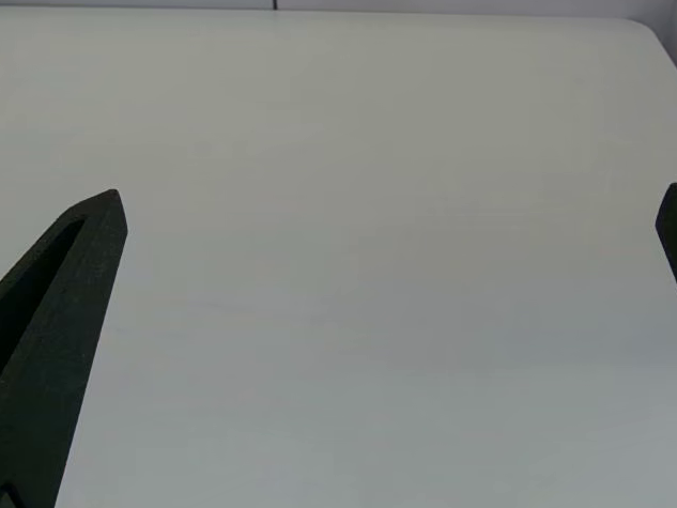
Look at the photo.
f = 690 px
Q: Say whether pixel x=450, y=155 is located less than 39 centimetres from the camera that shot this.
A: Nope
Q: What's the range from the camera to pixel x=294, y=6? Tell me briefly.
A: 75.4 centimetres, roughly.
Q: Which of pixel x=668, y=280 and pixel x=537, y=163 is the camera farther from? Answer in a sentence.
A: It would be pixel x=537, y=163.
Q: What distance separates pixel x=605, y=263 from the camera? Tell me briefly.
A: Maybe 47.1 centimetres.
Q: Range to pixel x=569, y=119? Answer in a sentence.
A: The depth is 60.6 centimetres.
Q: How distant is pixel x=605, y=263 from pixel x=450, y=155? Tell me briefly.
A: 15.4 centimetres
